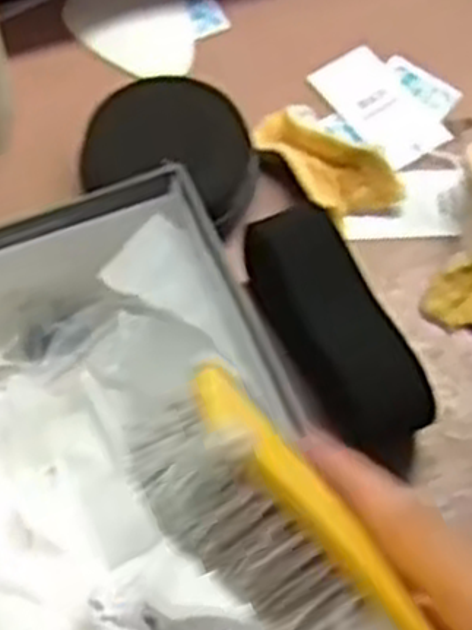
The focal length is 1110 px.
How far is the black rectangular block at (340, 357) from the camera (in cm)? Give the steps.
Edges: (258, 220), (411, 475)
Physical size ≈ 14.4 cm
Size in the image = √((411 - 258)² + (475 - 220)²) = 297 px
Distance from the camera = focal length × physical size / size in the image = 1110 × 14.4 / 297 = 53.8 cm
